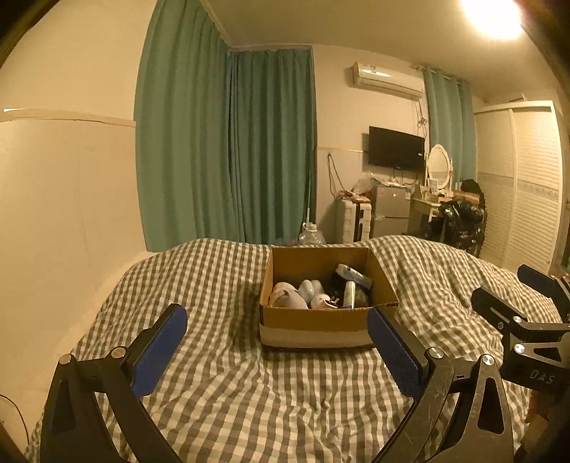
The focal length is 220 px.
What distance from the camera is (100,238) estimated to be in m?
0.533

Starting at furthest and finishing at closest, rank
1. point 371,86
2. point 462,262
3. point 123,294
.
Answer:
point 371,86, point 462,262, point 123,294

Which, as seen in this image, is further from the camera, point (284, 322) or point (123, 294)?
point (123, 294)

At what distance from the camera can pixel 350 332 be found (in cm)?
30.4

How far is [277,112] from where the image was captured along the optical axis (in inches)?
80.60

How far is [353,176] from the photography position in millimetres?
2150

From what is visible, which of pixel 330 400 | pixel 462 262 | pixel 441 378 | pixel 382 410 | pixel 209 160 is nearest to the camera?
pixel 441 378

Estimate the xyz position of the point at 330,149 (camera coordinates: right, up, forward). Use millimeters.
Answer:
(565, 989, 2102)

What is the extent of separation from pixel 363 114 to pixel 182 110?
6.012ft

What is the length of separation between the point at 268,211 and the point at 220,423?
228.2 cm

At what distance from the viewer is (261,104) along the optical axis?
203.0 cm

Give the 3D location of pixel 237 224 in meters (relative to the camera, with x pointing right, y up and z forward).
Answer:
(-0.424, 0.219, 2.380)

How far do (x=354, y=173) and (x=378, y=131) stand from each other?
0.557m

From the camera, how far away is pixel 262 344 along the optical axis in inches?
13.13

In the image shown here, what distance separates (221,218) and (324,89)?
1753mm

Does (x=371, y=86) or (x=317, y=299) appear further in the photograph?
(x=371, y=86)

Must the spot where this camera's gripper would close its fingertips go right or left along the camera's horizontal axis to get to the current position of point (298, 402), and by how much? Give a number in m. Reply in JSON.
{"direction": "right", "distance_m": 0.030}

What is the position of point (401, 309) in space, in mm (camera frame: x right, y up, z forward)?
(248, -129, 371)

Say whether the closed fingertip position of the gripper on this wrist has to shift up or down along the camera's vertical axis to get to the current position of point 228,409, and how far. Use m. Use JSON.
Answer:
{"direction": "down", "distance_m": 0.135}

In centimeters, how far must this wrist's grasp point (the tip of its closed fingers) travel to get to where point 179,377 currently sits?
18.0

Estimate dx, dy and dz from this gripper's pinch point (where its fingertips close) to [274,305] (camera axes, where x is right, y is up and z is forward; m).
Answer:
(-0.003, -0.073, 0.243)

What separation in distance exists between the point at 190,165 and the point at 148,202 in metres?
0.565

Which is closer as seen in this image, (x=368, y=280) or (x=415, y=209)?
(x=368, y=280)

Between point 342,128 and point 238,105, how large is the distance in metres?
1.146

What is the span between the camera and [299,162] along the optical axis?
86.91 inches

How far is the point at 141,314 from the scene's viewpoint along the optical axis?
0.326 m

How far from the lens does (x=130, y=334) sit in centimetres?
28.8
